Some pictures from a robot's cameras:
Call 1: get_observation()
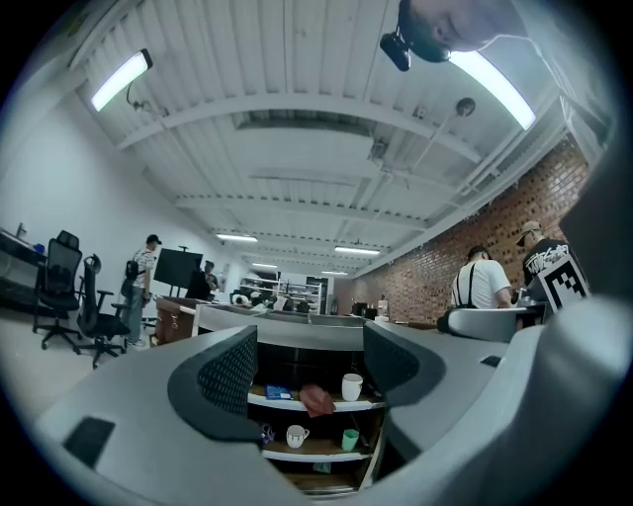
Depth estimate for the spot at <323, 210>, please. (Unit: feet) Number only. 9.2
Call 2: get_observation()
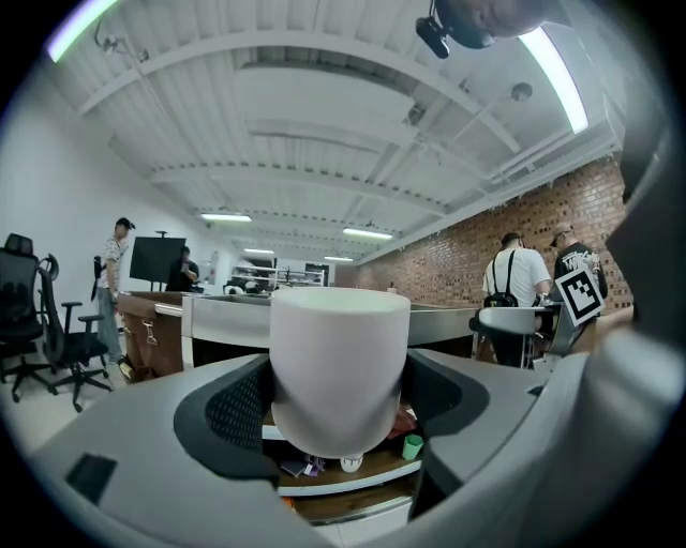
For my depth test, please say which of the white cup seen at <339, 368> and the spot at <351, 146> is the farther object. spot at <351, 146>
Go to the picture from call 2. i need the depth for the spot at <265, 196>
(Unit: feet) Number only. 9.8
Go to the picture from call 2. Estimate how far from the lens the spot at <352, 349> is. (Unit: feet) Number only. 0.2
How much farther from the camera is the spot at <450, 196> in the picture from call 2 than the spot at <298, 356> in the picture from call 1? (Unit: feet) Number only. 5.7
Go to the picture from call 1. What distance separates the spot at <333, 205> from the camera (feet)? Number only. 9.2
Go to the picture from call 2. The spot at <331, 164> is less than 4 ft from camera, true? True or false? False.
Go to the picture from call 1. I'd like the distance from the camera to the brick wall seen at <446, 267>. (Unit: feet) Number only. 7.2
